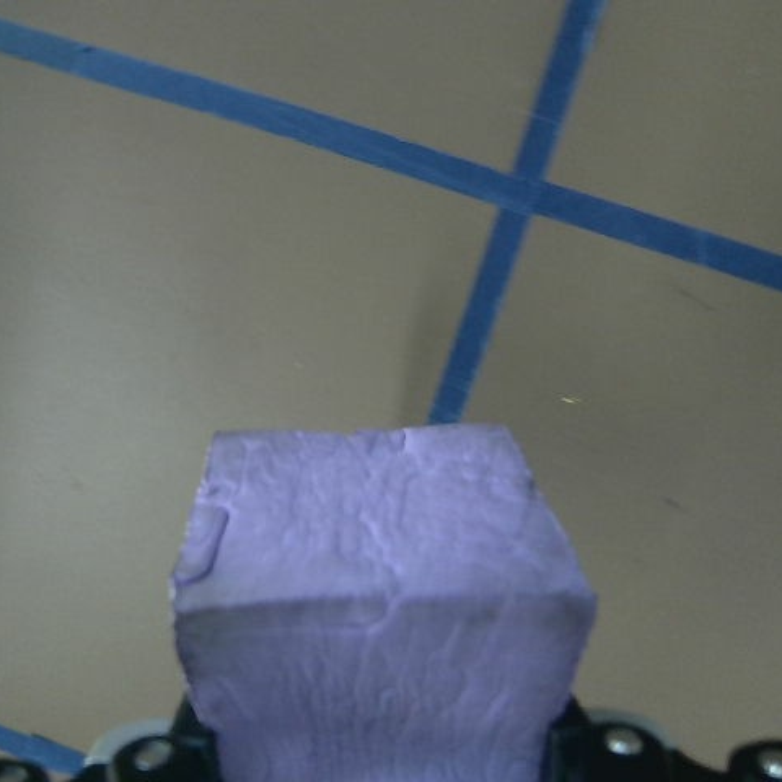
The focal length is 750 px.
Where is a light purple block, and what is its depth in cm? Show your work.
Location: (378, 605)
Endpoints: (173, 603), (595, 603)
Span in pixels = 595 - 173 = 422 px
Physical span ≈ 6.7 cm
Distance = focal length × physical span / span in pixels = 750 × 6.7 / 422 = 11.9 cm
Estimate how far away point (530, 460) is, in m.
0.239
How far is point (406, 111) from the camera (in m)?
0.225
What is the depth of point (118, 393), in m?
0.250
